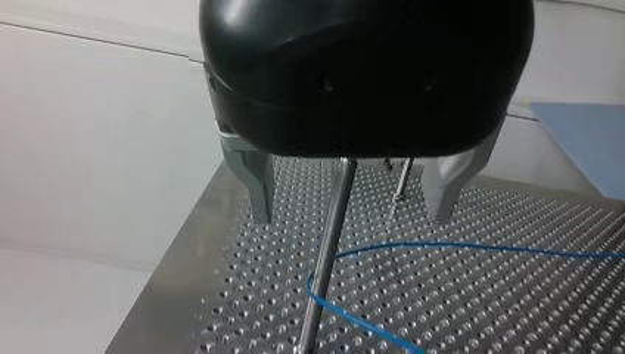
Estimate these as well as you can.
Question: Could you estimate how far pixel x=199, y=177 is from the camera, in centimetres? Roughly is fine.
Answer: 128 centimetres

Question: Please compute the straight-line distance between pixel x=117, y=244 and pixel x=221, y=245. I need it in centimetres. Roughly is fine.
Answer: 109 centimetres

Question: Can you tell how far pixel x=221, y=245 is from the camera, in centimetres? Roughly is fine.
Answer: 43 centimetres

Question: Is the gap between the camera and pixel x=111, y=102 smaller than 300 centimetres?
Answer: Yep

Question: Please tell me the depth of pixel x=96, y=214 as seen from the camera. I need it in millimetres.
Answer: 1343 millimetres

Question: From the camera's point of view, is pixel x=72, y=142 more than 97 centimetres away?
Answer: Yep

